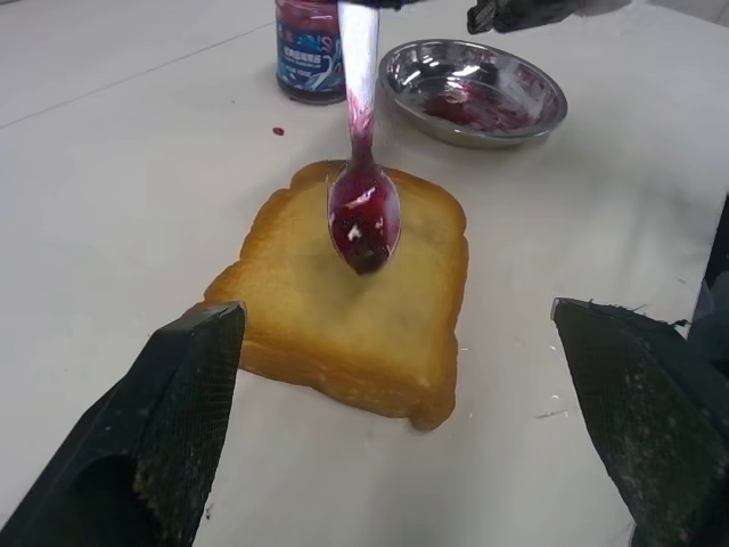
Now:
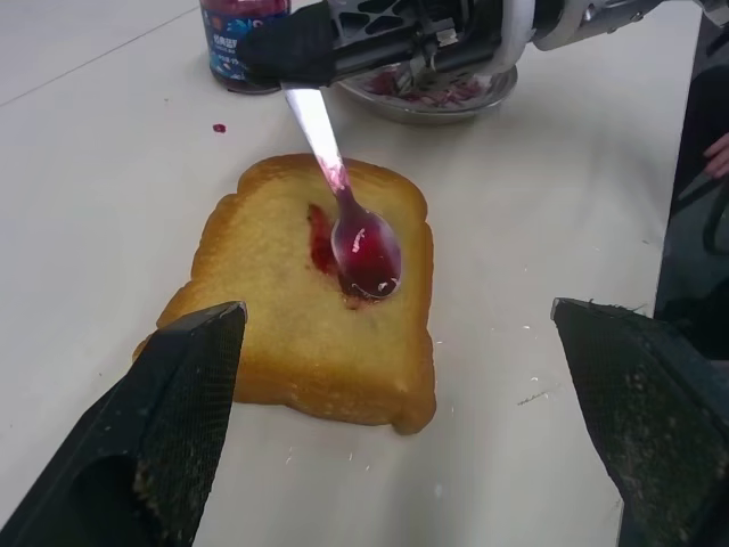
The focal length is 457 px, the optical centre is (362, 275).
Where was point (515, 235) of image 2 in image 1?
[550, 259]
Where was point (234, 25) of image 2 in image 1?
[304, 39]
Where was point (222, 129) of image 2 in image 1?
[281, 132]
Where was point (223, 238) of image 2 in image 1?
[273, 227]
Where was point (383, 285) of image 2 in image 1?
moved
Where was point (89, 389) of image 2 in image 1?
[135, 347]
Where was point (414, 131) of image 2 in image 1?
[461, 152]
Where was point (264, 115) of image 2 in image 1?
[321, 124]
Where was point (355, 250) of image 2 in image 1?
moved
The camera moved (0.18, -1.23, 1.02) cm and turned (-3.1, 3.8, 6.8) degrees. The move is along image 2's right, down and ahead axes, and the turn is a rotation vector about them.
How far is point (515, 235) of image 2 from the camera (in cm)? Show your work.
Match in image 1: (550, 259)
Lens distortion: small
With the camera's turn undone = (550, 259) rotated by (3.1, -3.8, -6.8) degrees = (512, 215)
Shift in y = 215 - 235 = -20 px
Pixels from centre = 215 - 275 = -60 px
Depth = (focal length * move down - pixels from centre * move ahead) / shift = (457 * (-1.23) - (-60) * 1.02) / (-20) = (-562.11 - (-61.2)) / (-20) = -500.91 / (-20) = 25.0 cm
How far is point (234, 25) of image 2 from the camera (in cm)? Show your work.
Match in image 1: (304, 39)
Lens distortion: small
With the camera's turn undone = (304, 39) rotated by (3.1, -3.8, -6.8) degrees = (240, 14)
Shift in y = 14 - 25 = -11 px
Pixels from centre = 14 - 275 = -261 px
Depth = (focal length * move down - pixels from centre * move ahead) / shift = (457 * (-1.23) - (-261) * 1.02) / (-11) = (-562.11 - (-266.22)) / (-11) = -295.89 / (-11) = 26.9 cm
